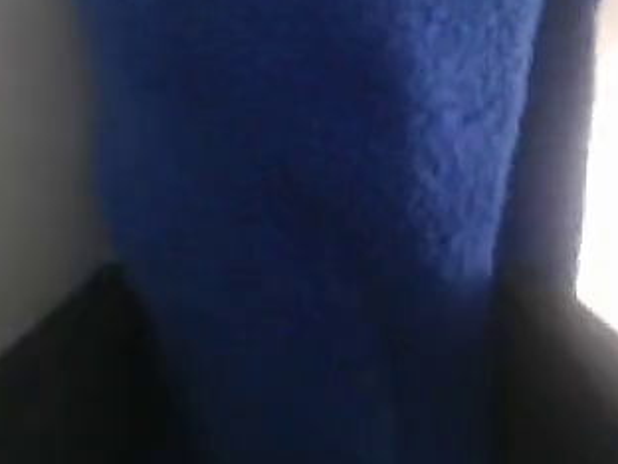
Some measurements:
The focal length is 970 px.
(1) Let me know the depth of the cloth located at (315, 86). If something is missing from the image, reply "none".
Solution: about 11.0 centimetres
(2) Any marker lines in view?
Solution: no
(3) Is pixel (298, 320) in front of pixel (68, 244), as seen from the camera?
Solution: yes
